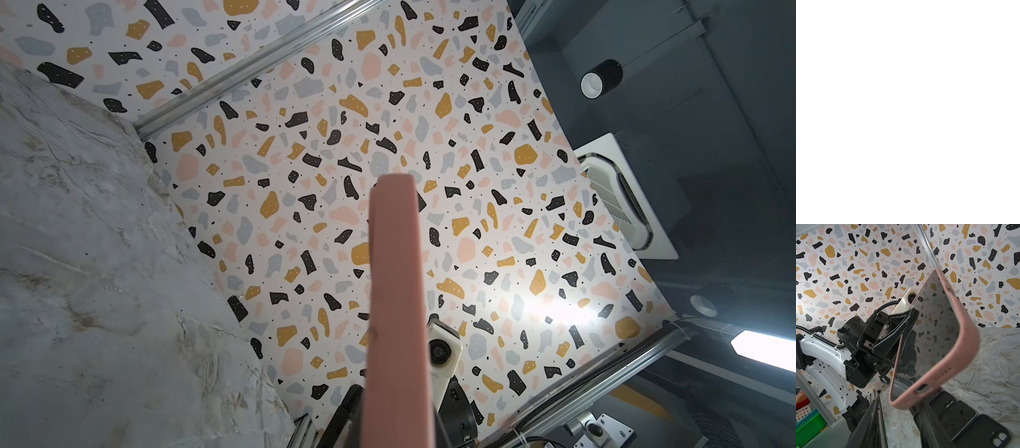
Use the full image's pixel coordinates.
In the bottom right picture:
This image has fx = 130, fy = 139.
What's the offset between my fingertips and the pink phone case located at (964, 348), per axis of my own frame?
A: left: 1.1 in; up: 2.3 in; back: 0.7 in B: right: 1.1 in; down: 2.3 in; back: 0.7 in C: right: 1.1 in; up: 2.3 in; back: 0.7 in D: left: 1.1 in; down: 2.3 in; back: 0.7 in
C
